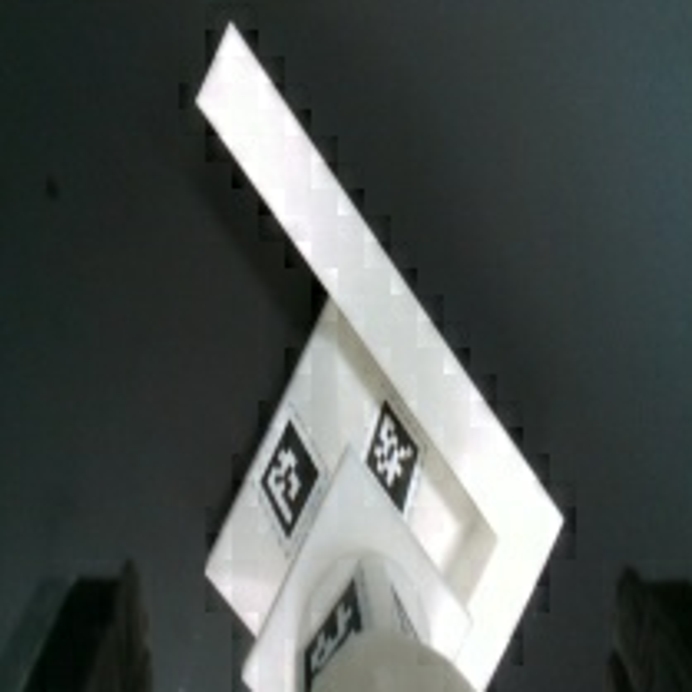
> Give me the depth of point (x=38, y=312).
Approximately 8.5 in.
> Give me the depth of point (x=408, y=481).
Approximately 8.7 in.
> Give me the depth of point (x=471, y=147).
Approximately 9.0 in.
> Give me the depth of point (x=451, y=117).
Approximately 9.0 in.
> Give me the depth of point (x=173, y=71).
Approximately 8.4 in.
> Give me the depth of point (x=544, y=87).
Approximately 9.1 in.
